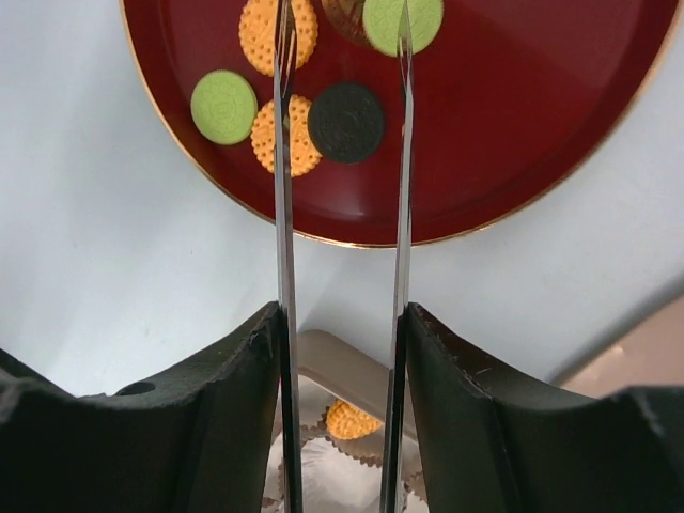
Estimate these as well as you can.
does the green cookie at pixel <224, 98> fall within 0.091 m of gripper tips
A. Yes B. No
B
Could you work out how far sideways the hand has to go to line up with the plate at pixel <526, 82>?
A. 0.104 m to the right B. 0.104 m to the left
A
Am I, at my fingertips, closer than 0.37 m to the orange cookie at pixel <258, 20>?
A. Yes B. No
A
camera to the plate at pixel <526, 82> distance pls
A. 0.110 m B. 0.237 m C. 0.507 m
B
